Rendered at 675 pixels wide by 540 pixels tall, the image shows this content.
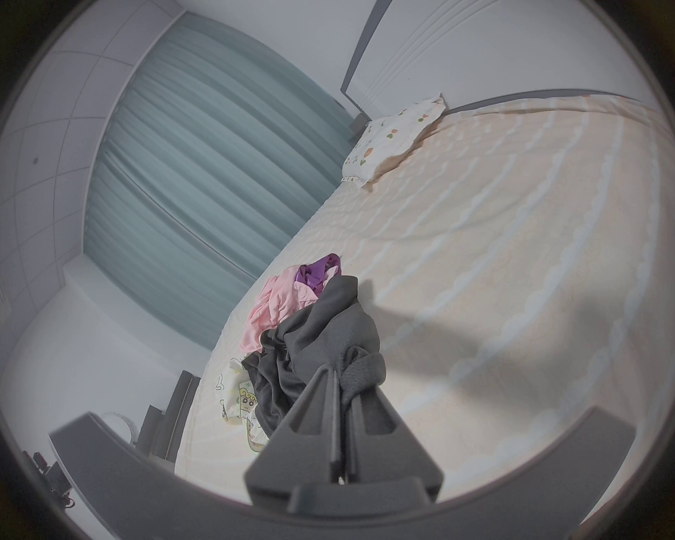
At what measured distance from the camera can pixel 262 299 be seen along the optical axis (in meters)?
0.418

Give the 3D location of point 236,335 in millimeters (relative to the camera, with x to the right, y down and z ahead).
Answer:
(-526, 341, 849)

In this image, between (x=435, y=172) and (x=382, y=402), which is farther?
(x=435, y=172)

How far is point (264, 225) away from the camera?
1565 millimetres

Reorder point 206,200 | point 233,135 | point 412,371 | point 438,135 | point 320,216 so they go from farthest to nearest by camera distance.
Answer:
1. point 206,200
2. point 233,135
3. point 320,216
4. point 438,135
5. point 412,371

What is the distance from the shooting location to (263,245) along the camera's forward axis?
5.418 ft

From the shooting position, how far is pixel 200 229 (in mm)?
1469

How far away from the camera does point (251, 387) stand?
0.291 metres

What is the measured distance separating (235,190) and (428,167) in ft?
5.070

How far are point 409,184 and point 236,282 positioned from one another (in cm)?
190.8

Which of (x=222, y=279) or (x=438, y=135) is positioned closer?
(x=438, y=135)

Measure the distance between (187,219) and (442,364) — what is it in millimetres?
2053

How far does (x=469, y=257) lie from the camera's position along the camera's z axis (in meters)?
0.188

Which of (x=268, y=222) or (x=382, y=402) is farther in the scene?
(x=268, y=222)

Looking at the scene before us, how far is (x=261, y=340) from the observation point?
14.54 inches

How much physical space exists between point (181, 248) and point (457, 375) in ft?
7.322

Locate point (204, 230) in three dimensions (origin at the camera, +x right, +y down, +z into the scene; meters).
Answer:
(-1.261, -0.387, 1.481)

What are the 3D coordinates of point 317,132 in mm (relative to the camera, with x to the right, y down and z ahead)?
(-154, -1131, 1265)

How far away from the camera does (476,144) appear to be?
0.921 ft

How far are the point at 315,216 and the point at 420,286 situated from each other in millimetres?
1008

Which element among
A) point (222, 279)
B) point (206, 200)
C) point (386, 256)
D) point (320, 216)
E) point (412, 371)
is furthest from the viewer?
point (222, 279)

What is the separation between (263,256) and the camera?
1.703 metres

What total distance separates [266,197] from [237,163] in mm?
387
